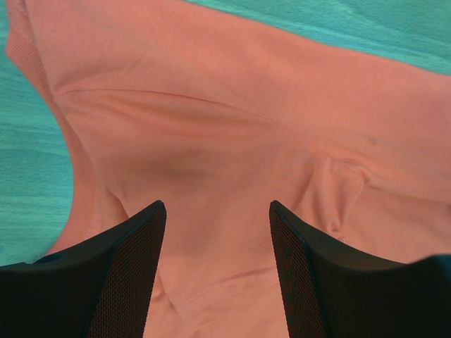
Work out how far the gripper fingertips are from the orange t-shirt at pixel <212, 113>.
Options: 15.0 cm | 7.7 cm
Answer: 7.7 cm
